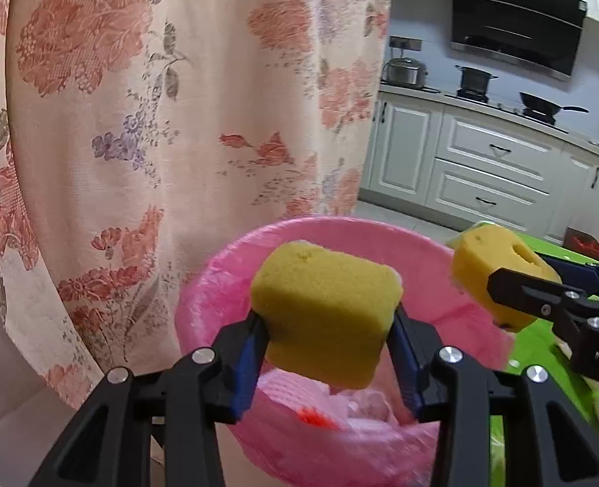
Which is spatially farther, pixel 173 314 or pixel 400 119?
pixel 400 119

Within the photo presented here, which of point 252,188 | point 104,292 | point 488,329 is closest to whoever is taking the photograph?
point 488,329

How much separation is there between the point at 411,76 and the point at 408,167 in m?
0.61

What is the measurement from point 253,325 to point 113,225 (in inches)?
6.61

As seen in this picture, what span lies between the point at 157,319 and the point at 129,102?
190mm

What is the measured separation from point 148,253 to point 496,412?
0.838 ft

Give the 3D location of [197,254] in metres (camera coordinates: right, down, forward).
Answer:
(-0.120, 0.014, 0.342)

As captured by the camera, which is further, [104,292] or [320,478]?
[104,292]

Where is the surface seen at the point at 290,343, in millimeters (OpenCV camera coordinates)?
(-4, 37, 107)

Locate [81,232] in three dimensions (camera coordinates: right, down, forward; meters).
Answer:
(-0.162, -0.005, 0.181)

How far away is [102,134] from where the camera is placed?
168mm

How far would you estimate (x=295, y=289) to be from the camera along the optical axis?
0.321 feet

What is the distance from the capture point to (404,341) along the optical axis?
0.277 ft

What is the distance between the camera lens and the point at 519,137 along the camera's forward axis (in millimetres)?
1232

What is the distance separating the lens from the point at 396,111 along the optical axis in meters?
1.58

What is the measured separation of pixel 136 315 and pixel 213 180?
0.17 metres

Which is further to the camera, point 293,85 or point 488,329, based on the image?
point 293,85

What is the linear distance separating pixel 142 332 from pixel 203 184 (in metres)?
0.17

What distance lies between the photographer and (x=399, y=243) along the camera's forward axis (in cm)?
29.8

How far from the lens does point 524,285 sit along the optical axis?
114 mm

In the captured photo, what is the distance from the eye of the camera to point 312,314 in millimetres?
98

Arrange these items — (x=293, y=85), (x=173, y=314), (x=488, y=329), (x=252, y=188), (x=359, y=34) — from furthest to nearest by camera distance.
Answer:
(x=359, y=34)
(x=252, y=188)
(x=293, y=85)
(x=173, y=314)
(x=488, y=329)

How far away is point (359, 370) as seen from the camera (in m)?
0.10
